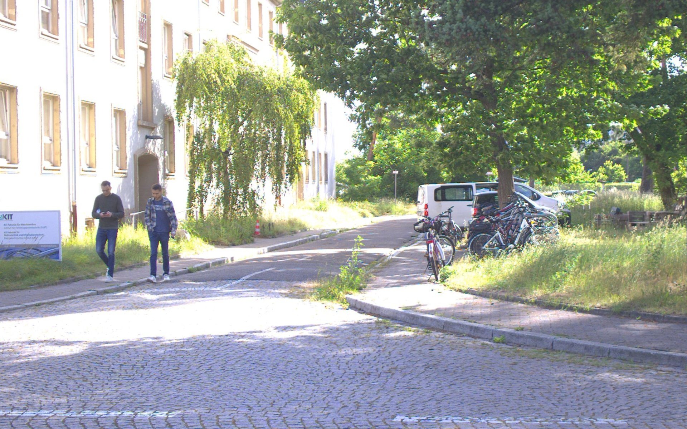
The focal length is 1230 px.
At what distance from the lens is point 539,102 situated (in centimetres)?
3127

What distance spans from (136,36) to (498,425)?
32.6 metres

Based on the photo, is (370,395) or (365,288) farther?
(365,288)

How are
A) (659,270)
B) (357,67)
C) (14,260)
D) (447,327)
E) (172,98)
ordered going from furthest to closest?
(172,98), (357,67), (14,260), (659,270), (447,327)

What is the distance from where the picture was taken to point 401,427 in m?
7.84

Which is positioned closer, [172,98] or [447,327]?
[447,327]

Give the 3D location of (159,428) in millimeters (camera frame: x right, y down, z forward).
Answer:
(-1168, 1398, 7889)

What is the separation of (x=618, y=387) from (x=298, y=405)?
266 centimetres

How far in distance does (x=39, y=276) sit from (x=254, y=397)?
13.4 meters

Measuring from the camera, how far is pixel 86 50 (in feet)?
112

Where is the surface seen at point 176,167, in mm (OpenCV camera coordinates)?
(-5820, -1495, 43403)

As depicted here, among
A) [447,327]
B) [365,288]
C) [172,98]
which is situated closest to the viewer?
[447,327]

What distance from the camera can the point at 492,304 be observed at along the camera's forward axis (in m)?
16.0

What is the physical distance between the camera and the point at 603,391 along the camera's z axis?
937cm

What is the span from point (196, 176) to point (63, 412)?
37.8 metres

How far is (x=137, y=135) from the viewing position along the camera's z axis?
38.8 meters

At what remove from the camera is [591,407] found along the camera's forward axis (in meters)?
8.72

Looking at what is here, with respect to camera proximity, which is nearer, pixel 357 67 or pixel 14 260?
pixel 14 260

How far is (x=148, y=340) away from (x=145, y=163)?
27311 mm

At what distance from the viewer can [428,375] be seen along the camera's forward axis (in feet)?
33.9

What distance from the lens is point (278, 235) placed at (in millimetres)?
42276

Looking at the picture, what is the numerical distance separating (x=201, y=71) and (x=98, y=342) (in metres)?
29.9

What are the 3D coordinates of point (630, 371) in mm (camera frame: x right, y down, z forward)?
(2536, 1404, 10761)
